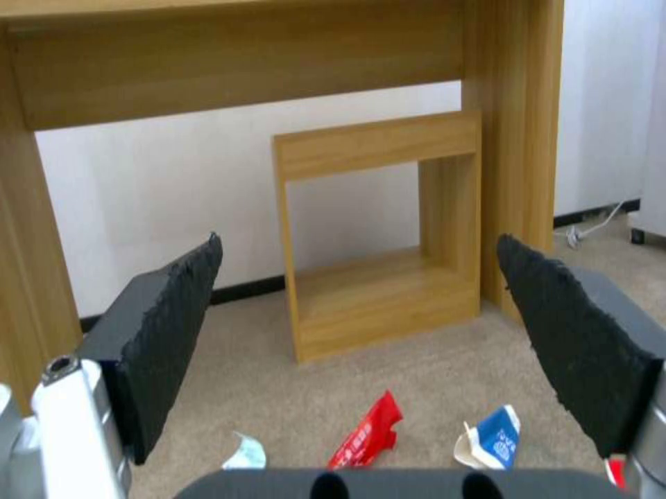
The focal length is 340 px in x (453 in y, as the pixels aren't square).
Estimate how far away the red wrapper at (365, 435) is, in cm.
67.0
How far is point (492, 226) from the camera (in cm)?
105.1
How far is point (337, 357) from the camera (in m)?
0.962
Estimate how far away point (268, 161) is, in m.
1.337
